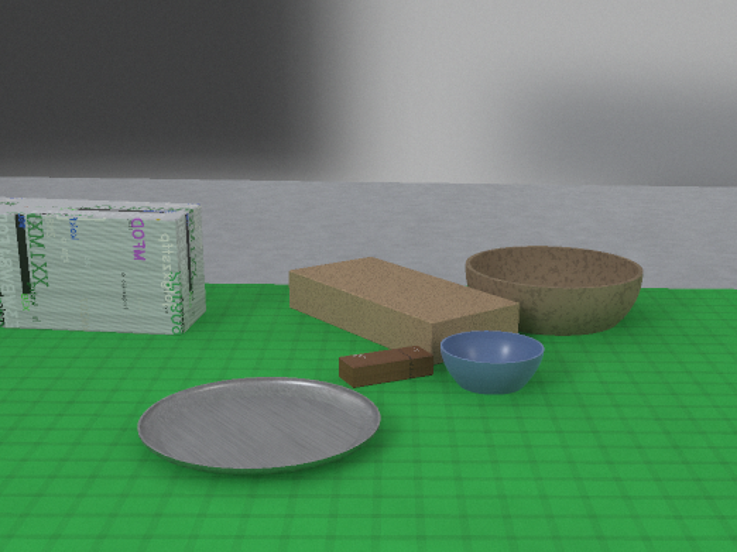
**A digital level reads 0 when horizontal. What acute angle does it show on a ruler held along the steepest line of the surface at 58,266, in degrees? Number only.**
90

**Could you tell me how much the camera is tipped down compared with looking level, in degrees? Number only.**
14

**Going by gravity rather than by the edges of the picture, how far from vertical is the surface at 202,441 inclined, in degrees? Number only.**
90

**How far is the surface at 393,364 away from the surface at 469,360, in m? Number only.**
0.059

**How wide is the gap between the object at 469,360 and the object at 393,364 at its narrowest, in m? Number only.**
0.008

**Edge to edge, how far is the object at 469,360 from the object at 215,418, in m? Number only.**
0.067

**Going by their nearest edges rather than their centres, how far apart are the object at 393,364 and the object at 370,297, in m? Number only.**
0.006

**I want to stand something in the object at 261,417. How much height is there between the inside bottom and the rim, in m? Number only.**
0.008

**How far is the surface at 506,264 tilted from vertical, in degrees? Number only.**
11

